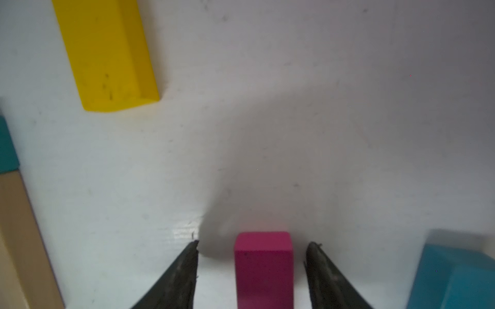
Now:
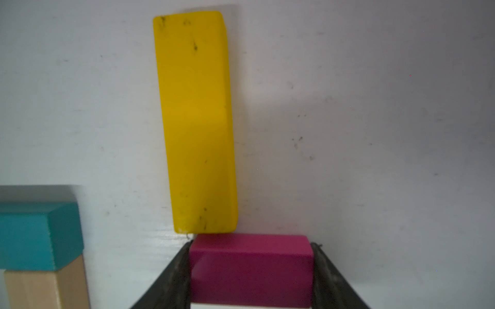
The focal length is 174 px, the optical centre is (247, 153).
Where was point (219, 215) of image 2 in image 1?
[122, 80]
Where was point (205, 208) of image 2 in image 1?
[107, 75]
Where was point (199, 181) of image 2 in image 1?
[94, 46]
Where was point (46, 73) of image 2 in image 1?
out of view
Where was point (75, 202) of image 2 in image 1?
[2, 117]
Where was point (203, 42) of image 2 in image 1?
out of view
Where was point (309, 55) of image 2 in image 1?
out of view
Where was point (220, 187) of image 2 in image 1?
[117, 47]
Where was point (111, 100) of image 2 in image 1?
out of view
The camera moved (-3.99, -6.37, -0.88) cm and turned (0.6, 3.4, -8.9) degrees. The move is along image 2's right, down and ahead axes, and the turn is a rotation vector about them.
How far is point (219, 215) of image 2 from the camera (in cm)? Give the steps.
Same point in image 1: (122, 80)
Lens distortion: small
With the camera's turn undone = (122, 80) rotated by (-0.6, -3.4, 8.9) degrees = (120, 59)
Parallax in y = 59 - 215 = -156 px
Pixels from centre = 59 - 153 = -94 px
Depth = (focal length · move down - pixels from centre · move ahead) / parallax = (174 · (-6.37) - (-94) · (-0.88)) / (-156) = (-1108.38 - 82.72) / (-156) = -1191.1 / (-156) = 7.6 cm
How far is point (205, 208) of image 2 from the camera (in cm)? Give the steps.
Same point in image 1: (107, 75)
Lens distortion: small, but non-square pixels can throw off triangulation
Depth by eye ≈ 8.0 cm
